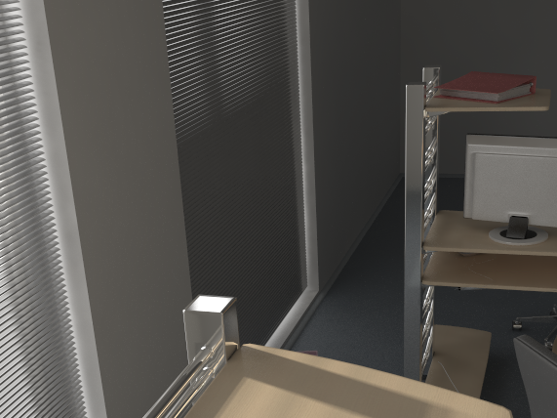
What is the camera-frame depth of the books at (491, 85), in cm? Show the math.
Opposite edges: (438, 85), (535, 91)
Physical size across the view ≈ 40.8 cm
Size in the image = √((535 - 438)² + (91 - 85)²) = 97 px
Focal length ≈ 870 px
Depth = focal length × physical size / size in the image = 870 × 40.8 / 97 = 365.9 cm
